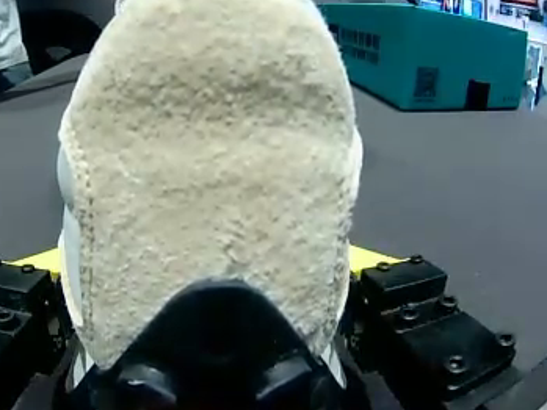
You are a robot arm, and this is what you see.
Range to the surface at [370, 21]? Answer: 0.442m
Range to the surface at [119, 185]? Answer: 0.056m
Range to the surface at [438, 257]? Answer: 0.174m
